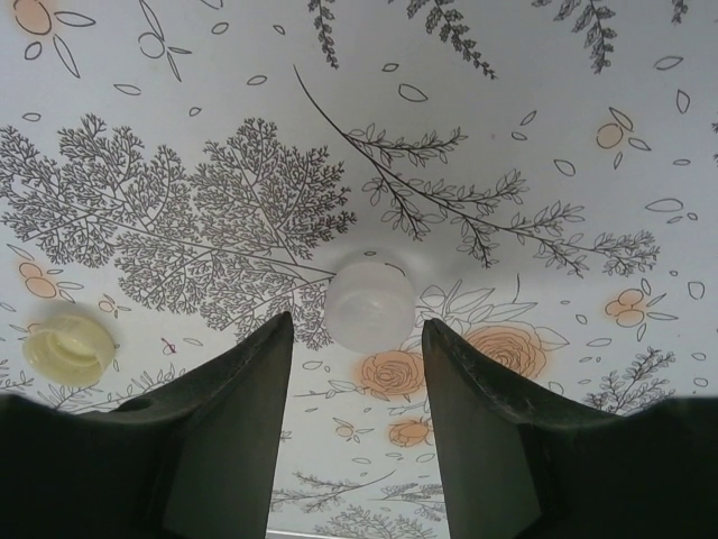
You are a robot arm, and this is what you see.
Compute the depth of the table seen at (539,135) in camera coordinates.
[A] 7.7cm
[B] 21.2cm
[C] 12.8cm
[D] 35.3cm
C

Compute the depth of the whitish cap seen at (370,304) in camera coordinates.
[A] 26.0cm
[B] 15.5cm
B

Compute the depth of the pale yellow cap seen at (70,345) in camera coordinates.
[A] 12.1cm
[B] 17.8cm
B

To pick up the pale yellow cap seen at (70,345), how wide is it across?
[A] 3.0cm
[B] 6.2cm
A

